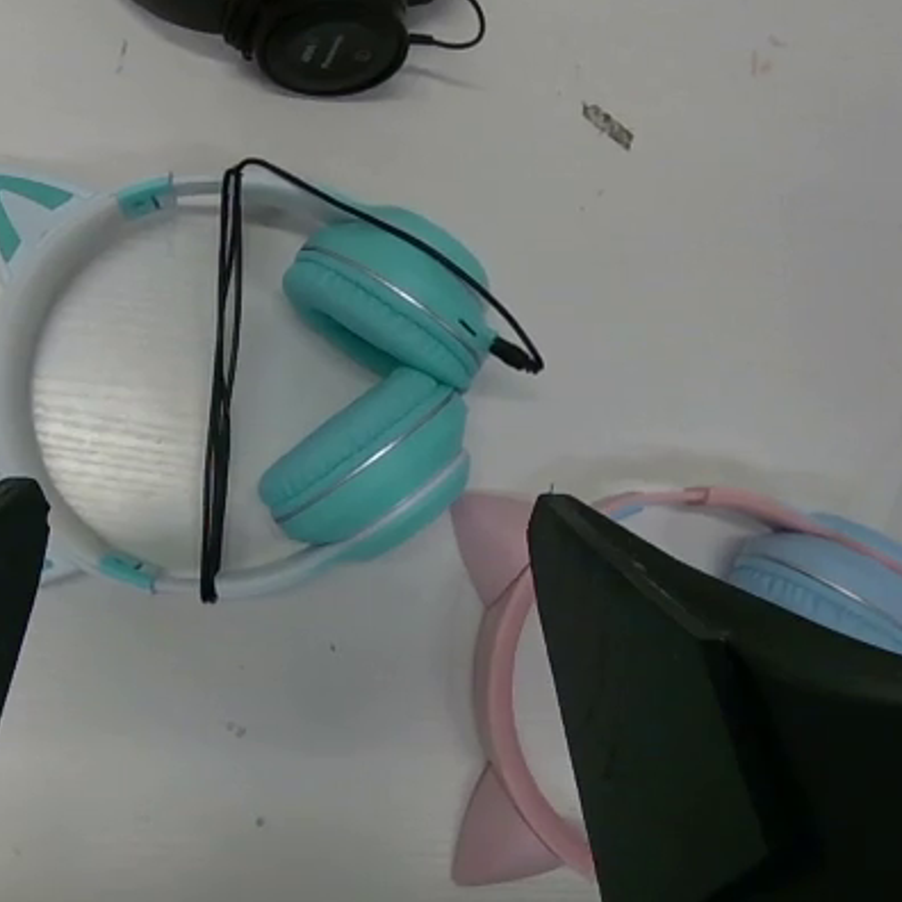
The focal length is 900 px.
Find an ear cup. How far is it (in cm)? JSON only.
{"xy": [376, 452], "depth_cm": 32.6}
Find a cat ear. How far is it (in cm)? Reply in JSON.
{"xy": [17, 203], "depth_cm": 35.7}
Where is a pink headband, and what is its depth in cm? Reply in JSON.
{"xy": [513, 839], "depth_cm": 39.8}
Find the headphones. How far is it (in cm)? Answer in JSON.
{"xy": [315, 19], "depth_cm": 36.6}
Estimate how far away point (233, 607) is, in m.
0.386
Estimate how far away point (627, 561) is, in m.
0.106
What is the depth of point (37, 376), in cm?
37.9
